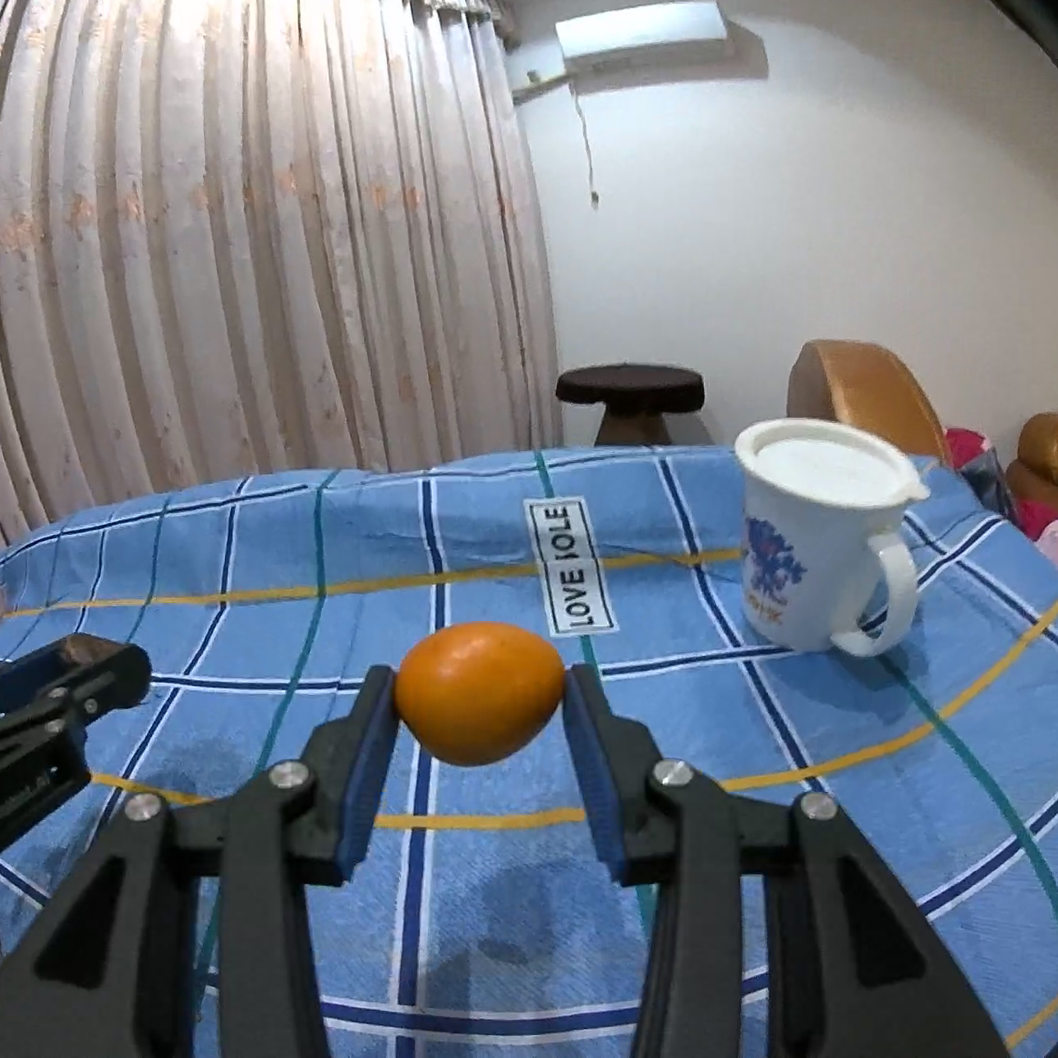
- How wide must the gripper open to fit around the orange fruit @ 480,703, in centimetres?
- around 3.8 centimetres
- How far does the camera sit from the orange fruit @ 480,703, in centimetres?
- around 10.6 centimetres
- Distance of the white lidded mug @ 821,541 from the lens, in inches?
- around 7.1 inches
